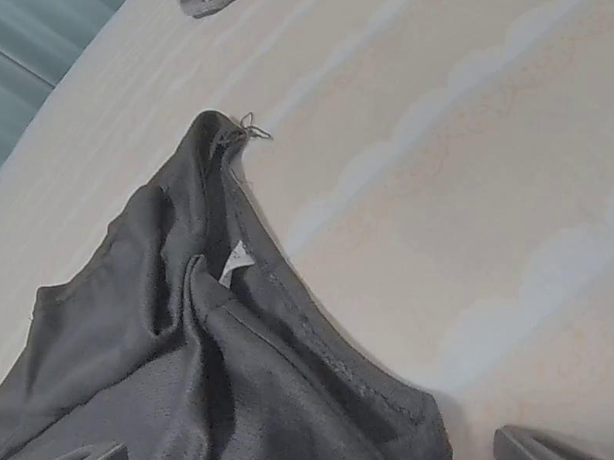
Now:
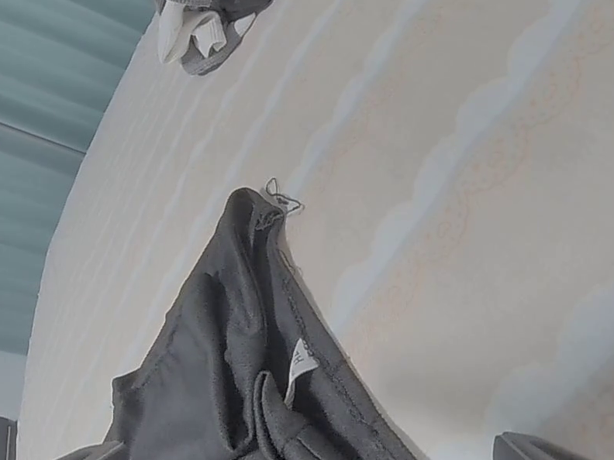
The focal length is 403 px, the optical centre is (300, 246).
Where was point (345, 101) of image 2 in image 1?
[340, 50]
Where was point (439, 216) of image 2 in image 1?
[416, 155]
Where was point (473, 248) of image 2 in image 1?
[445, 185]
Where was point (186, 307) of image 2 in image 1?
[130, 215]
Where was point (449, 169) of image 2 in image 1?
[433, 115]
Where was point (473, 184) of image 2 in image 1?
[454, 130]
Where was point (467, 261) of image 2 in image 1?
[438, 197]
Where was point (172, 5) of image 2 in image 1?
out of view
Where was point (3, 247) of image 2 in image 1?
out of view
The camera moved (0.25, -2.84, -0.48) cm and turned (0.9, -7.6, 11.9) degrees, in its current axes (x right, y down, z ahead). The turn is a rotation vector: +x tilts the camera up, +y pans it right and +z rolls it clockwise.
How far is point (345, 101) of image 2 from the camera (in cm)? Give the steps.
In image 1: (340, 50)
Lens distortion: too large to triangulate
Estimated depth ≈ 19.6 cm
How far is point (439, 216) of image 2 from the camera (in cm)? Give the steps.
In image 1: (416, 155)
Lens distortion: small
Without the rotation = (416, 155) rotated by (-0.9, 7.6, -11.9) degrees = (454, 129)
Shift in y = 129 − 216 = -87 px
Pixels from centre = 129 − 246 = -117 px
Depth = (focal length × move down − pixels from centre × move ahead) ÷ shift = (403 × (-2.84) − (-117) × (-0.48)) ÷ (-87) = (-1144.52 − 56.16) ÷ (-87) = -1200.68 ÷ (-87) = 13.8 cm
